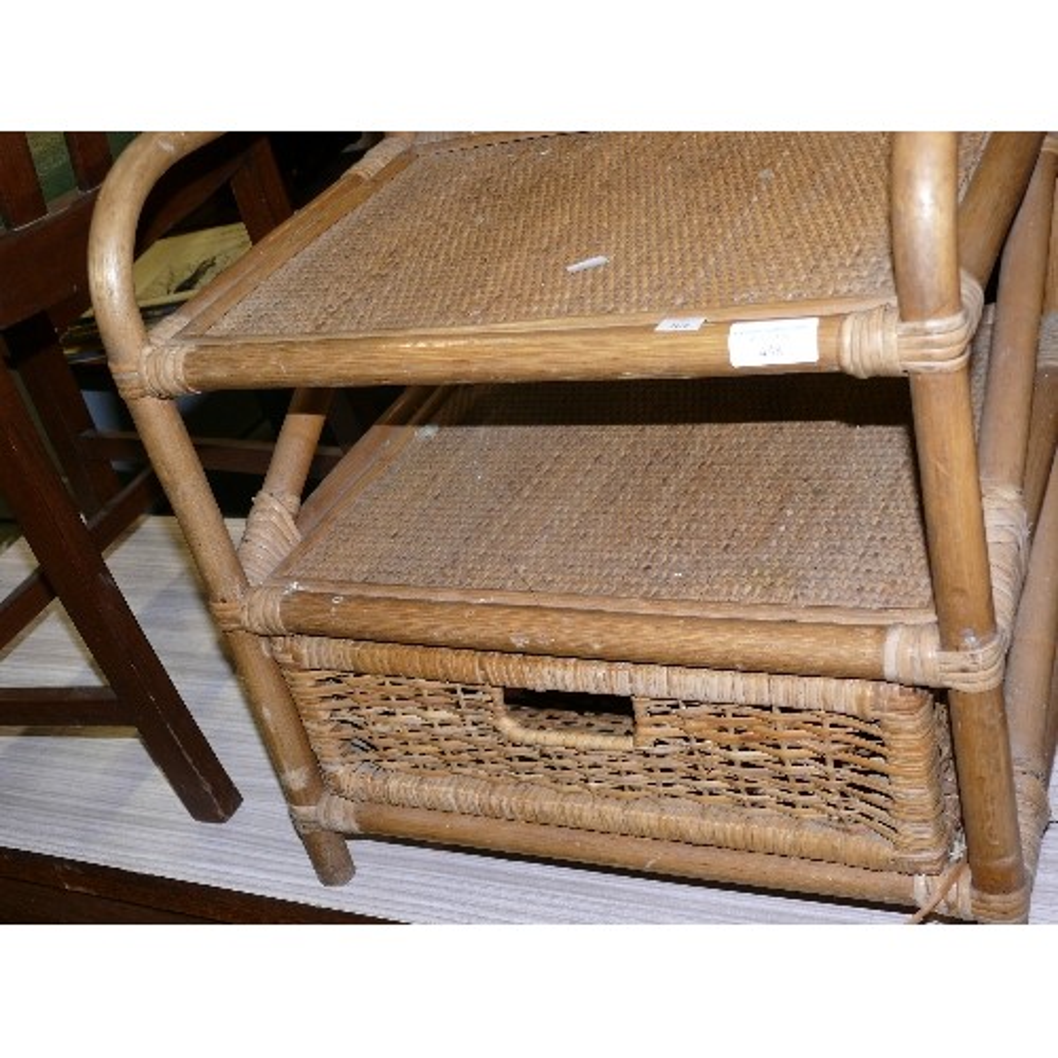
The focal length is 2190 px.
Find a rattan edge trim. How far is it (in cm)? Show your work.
Pixel: (551, 350)
Opposite edges: (119, 381), (970, 337)
Size in the image = √((970 - 119)² + (381 - 337)²) = 852 px
Actual size ≈ 44.4 cm
Depth = focal length · actual size / size in the image = 2190 · 44.4 / 852 = 114.1 cm
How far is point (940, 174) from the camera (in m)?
1.023
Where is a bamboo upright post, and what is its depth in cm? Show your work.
Pixel: (957, 515)
Opposite edges: (913, 134), (1001, 915)
Size in the image = √((1001 - 913)² + (915 - 134)²) = 786 px
Actual size ≈ 39.4 cm
Depth = focal length · actual size / size in the image = 2190 · 39.4 / 786 = 109.8 cm
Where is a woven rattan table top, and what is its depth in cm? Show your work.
Pixel: (593, 216)
Opposite edges: (212, 318), (968, 172)
Size in the image = √((968 - 212)² + (318 - 172)²) = 770 px
Actual size ≈ 45.3 cm
Depth = focal length · actual size / size in the image = 2190 · 45.3 / 770 = 128.8 cm
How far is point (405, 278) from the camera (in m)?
1.292
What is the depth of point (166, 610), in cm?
190.0
